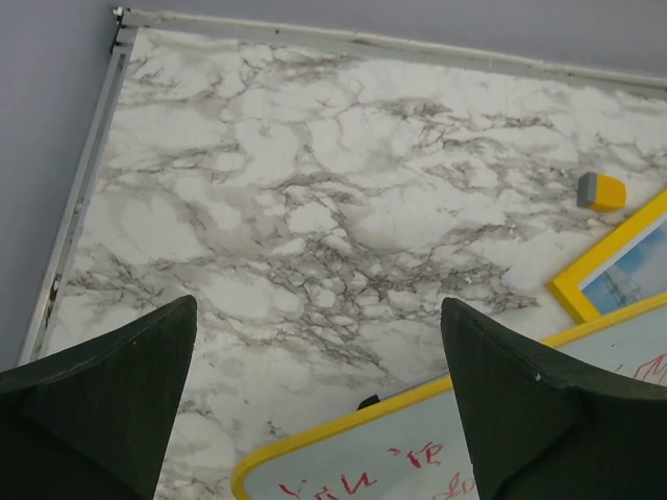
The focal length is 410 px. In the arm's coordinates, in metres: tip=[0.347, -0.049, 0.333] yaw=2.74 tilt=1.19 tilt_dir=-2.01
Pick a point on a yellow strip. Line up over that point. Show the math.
Yellow strip: at (325, 431)
Going straight down, the gripper lands at: (308, 359)
Offset right in the image ~ 0.007 m
Offset up in the image ~ -0.050 m
Image right, in the arm's axes = (cos(yaw), sin(yaw)) = (cos(2.74), sin(2.74)) = (-0.920, 0.391)
Image up, in the arm's axes = (-sin(yaw), cos(yaw)) = (-0.391, -0.920)
Move = offset right * image right + offset up * image up = 0.007 * (-0.920, 0.391) + (-0.050) * (-0.391, -0.920) = (0.013, 0.049) m
Target = tip + move = (0.347, -0.049) + (0.013, 0.049) = (0.360, 0.000) m
Distance to move = sqrt(0.013**2 + 0.049**2) = 0.051 m
Lined up before the move (within 0.02 m)? 0.051 >= 0.02, so no
